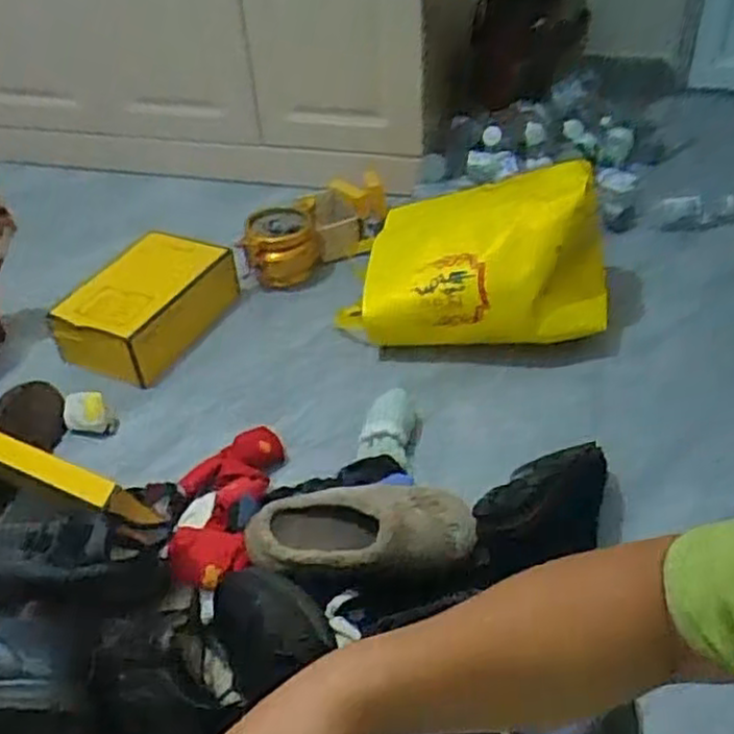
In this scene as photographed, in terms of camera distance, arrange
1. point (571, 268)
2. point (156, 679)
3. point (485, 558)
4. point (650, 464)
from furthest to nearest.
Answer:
point (571, 268) > point (650, 464) > point (485, 558) > point (156, 679)

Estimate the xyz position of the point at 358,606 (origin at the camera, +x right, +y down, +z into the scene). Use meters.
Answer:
(-0.010, 0.270, 0.872)

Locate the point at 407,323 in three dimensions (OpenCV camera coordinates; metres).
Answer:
(0.062, -0.067, 1.190)

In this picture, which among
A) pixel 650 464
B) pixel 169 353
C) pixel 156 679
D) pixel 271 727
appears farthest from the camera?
pixel 169 353

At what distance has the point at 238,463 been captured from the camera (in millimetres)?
1053

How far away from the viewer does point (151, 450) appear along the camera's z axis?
116.5 centimetres

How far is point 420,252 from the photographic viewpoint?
1.181 metres

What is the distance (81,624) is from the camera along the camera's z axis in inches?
31.70

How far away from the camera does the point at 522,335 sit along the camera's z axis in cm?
120.5

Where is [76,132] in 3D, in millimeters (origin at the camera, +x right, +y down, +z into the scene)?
(-687, -554, 1831)

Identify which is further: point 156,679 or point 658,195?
point 658,195

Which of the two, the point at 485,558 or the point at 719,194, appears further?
the point at 719,194

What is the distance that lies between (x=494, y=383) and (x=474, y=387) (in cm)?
3.5

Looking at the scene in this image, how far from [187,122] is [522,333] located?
37.94 inches

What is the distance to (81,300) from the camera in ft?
4.154

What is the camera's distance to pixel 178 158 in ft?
5.784

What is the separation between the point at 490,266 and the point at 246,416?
433 mm

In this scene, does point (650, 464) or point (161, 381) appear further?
point (161, 381)

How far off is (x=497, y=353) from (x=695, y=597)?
87.0 cm

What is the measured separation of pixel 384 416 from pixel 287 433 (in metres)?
0.162

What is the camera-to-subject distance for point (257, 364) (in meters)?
1.300

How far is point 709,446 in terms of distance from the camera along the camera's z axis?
1073 millimetres

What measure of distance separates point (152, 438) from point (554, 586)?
2.935 feet
